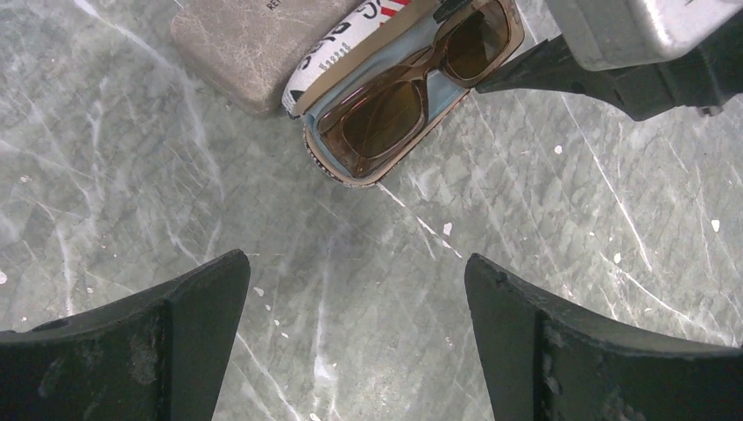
the pale pouch located at (447,92) offset left or right of the fingertips (millimetres): right 51
fingertip advance needed to reach the pale pouch located at (447,92) (millimetres): 120
